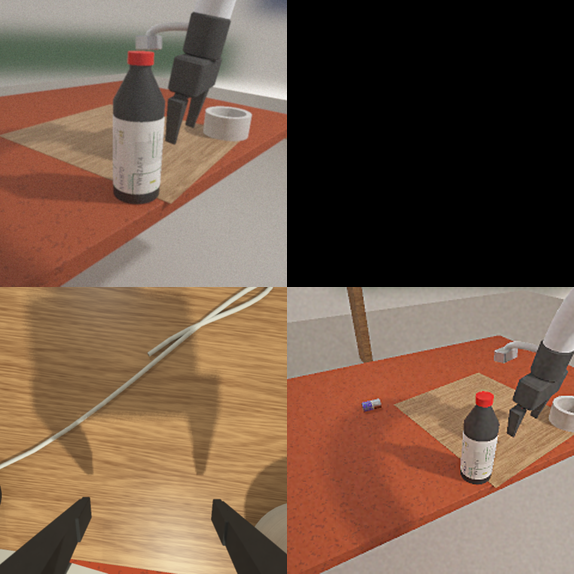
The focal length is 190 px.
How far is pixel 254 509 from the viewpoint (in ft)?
0.571

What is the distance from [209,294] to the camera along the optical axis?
16.1cm

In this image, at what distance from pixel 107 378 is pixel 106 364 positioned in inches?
0.46

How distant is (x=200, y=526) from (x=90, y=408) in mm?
152

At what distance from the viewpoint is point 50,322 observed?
16.7 cm

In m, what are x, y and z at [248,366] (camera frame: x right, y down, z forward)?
(0.093, -0.057, 0.165)

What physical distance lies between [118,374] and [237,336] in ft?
0.360

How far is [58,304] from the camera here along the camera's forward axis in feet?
0.544

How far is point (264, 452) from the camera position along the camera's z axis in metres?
0.170

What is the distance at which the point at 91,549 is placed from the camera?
0.596 feet

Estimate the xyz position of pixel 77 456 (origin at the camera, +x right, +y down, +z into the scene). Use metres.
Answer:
(-0.062, 0.024, 0.175)

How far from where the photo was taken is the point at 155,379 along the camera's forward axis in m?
0.168

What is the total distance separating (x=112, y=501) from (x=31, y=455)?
88 millimetres

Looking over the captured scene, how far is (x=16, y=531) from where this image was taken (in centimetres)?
18.3

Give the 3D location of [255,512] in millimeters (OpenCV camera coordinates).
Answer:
(106, 77, 174)

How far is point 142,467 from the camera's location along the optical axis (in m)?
0.174

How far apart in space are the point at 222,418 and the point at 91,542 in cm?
17.2
